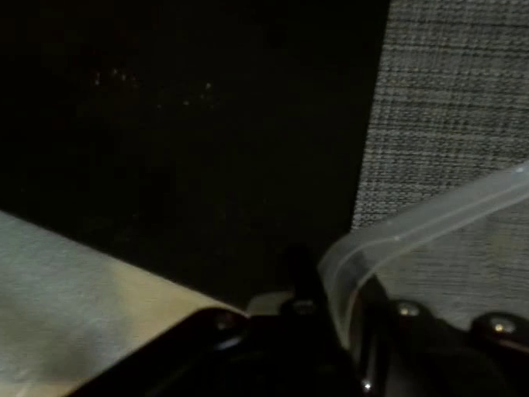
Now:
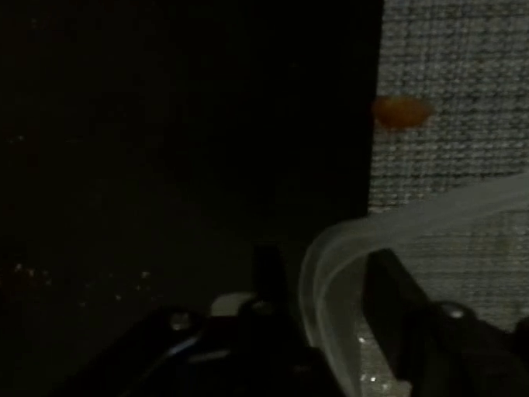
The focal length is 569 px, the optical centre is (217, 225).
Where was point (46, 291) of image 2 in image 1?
[132, 94]
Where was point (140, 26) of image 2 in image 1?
out of view
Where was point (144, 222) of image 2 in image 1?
[212, 43]
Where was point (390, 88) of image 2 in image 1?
out of view
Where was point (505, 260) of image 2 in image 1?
[483, 96]
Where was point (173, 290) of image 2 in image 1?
[228, 101]
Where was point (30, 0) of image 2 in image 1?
out of view
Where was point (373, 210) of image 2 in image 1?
[387, 47]
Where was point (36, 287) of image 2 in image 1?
[125, 90]
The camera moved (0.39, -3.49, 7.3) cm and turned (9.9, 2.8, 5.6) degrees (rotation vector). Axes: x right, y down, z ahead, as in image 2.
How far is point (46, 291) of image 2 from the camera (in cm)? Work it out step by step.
Match in image 1: (132, 94)
Lens distortion: small
With the camera's turn undone = (132, 94) rotated by (-9.9, -2.8, -5.6) degrees = (98, 204)
Parallax in y = 204 - 291 = -87 px
Pixels from centre = 204 - 225 = -21 px
Depth = (focal length * move down - pixels from centre * move ahead) / parallax = (569 * (-3.49) - (-21) * 7.3) / (-87) = (-1985.81 - (-153.3)) / (-87) = -1832.51 / (-87) = 21.1 cm
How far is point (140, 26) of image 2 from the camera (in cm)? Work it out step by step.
Match in image 1: out of view, so can't triangulate
Depth ≈ 17.1 cm
